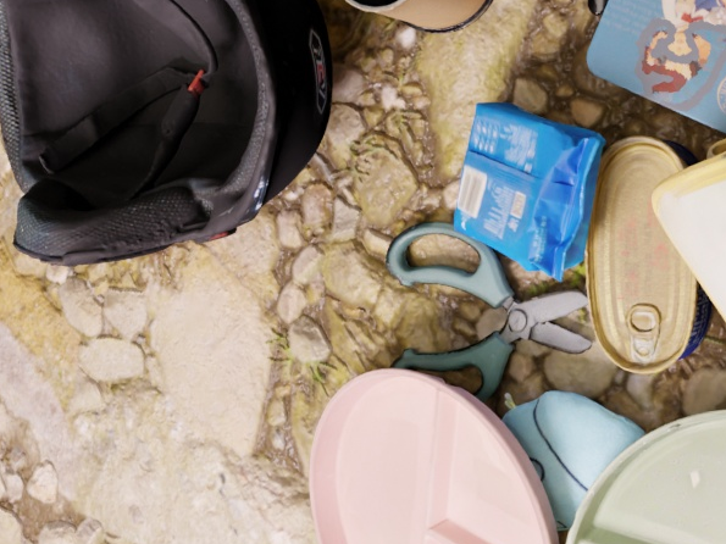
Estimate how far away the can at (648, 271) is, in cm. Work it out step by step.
Opposite edges: (629, 138), (657, 372)
Real span ≈ 15.1 cm
Span in the image = √((657 − 629)² + (372 − 138)²) = 236 px
Focal length ≈ 1120 px
Depth = focal length × real span / span in the image = 1120 × 15.1 / 236 = 71.7 cm
